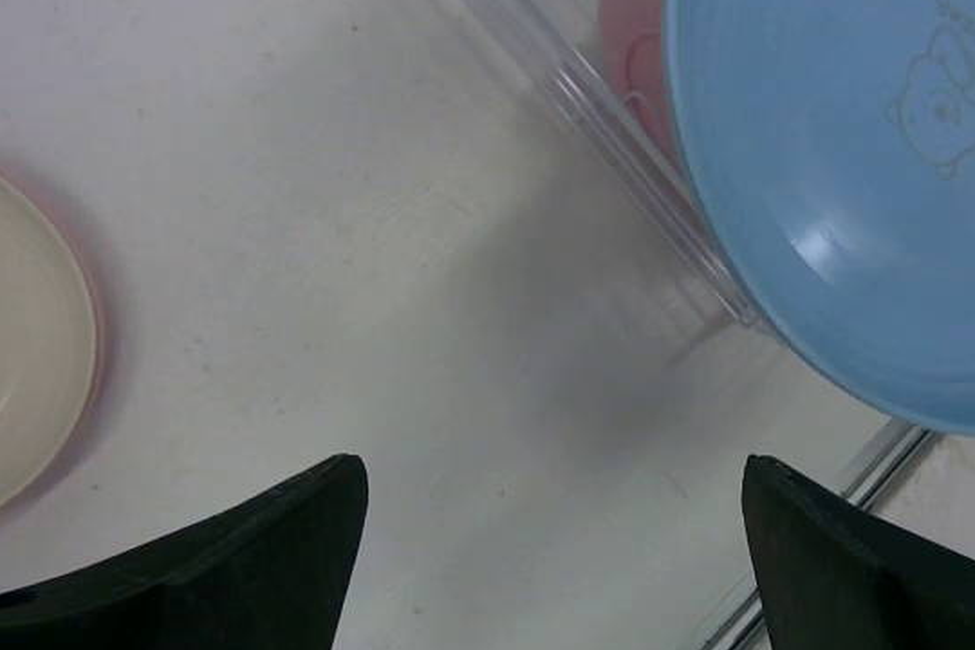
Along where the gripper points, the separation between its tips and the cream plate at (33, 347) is 0.16 m.
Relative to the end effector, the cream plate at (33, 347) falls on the left.
